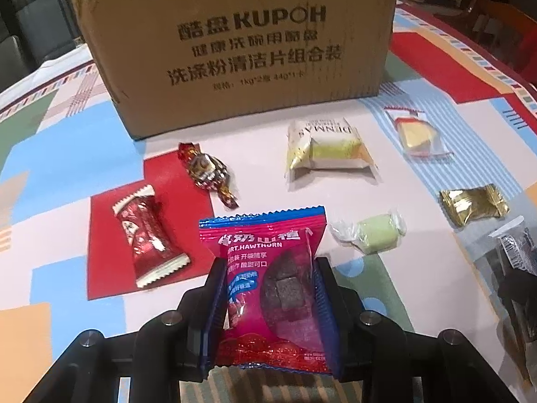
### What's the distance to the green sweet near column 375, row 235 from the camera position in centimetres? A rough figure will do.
15

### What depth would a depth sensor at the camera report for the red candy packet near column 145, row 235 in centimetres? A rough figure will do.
15

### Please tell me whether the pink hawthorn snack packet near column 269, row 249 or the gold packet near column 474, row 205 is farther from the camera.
gold packet

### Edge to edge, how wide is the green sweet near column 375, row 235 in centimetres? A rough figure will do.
2

